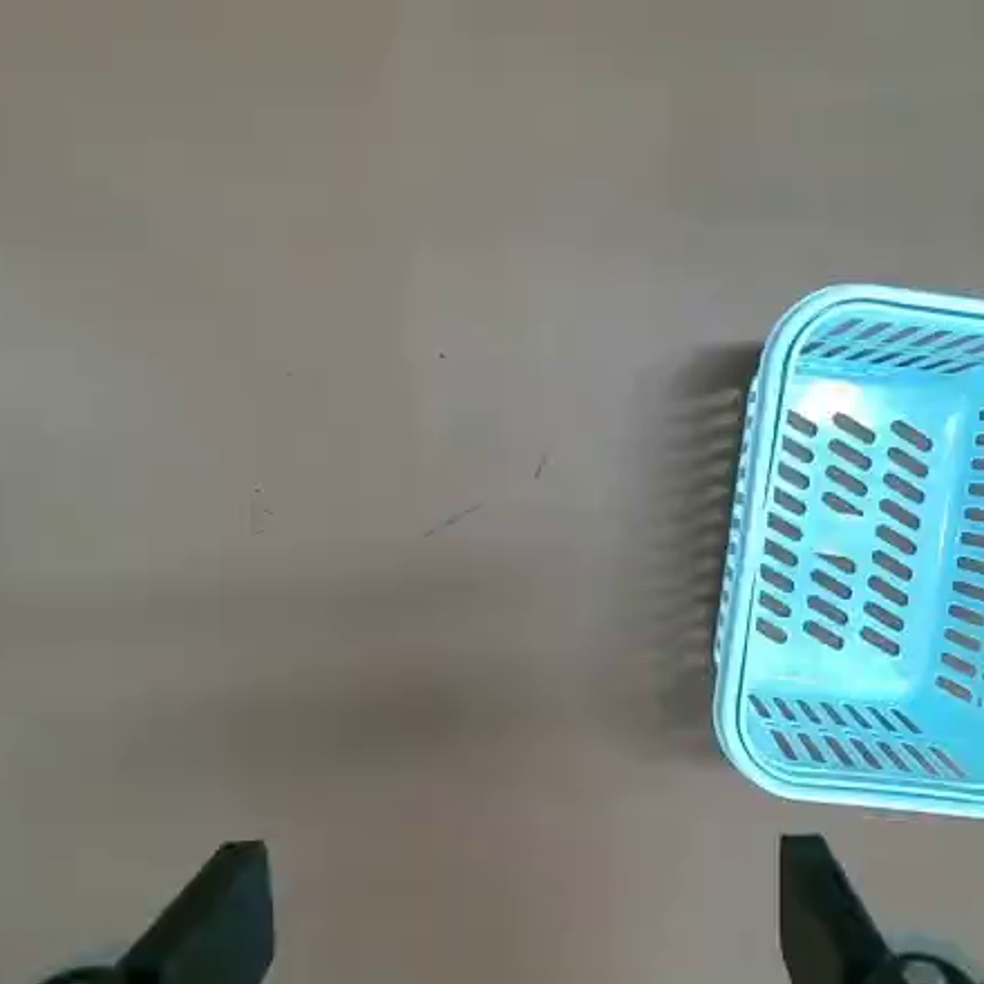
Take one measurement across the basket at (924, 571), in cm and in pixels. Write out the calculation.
Physical size ≈ 27.8 cm
Edges: (875, 809), (963, 297)
Apparent size = √((963 − 875)² + (809 − 297)²) = 520 px
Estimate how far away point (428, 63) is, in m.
0.567
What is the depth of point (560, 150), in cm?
57.4
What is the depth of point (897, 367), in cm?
56.4
